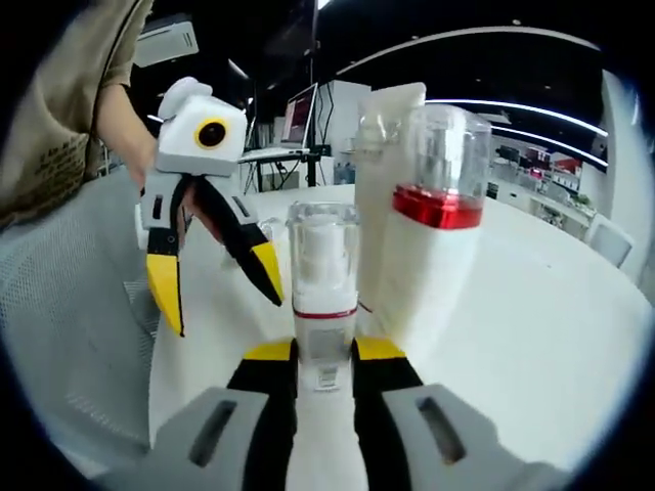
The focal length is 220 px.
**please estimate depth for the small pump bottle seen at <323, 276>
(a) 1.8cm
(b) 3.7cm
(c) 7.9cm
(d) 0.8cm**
c

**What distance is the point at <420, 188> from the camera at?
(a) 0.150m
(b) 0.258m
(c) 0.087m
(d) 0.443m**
c

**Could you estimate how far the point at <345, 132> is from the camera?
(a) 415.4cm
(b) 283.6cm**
a

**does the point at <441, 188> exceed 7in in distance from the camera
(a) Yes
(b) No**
b

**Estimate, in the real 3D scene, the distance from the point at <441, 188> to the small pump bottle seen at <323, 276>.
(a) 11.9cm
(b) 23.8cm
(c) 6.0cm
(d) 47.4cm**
c

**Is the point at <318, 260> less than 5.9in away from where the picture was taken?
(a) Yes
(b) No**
a

